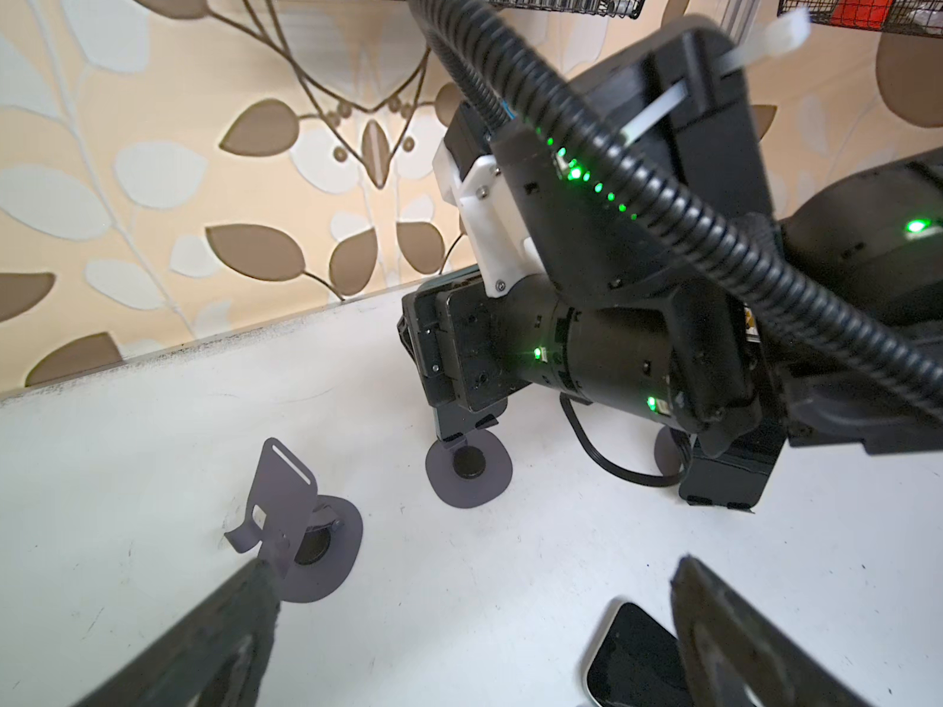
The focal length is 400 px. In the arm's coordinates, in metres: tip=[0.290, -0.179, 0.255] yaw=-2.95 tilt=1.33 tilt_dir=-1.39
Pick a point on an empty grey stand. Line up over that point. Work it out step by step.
Empty grey stand: pixel (284, 492)
Where the gripper would land: below the image
Offset right in the image: about -0.124 m
Offset up in the image: about 0.114 m
Image right, in the arm's axes = (cos(yaw), sin(yaw)) = (cos(-2.95), sin(-2.95)) = (-0.982, -0.190)
Image up, in the arm's axes = (-sin(yaw), cos(yaw)) = (0.190, -0.982)
Move = offset right * image right + offset up * image up = -0.124 * (-0.982, -0.190) + 0.114 * (0.190, -0.982) = (0.143, -0.088) m
New position = tip + move = (0.290, -0.179) + (0.143, -0.088) = (0.433, -0.267) m
Distance to move = sqrt(0.143^2 + (-0.088)^2) = 0.168 m
Lined up before moving (within 0.02 m)? 0.168 >= 0.02, so no
